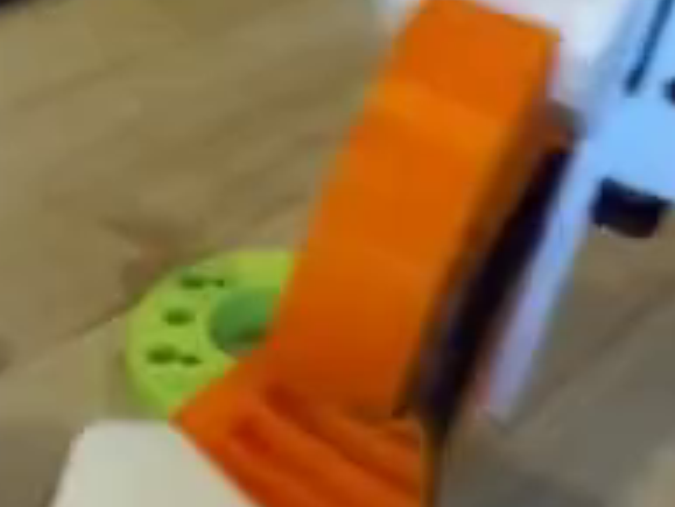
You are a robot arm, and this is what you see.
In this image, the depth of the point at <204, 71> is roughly 58.6 cm.
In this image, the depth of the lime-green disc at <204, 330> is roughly 40.9 cm.
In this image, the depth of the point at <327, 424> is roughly 14.4 cm.
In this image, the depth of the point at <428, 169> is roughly 12.9 cm.
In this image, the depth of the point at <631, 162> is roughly 23.3 cm.
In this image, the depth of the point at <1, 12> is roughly 62.4 cm.
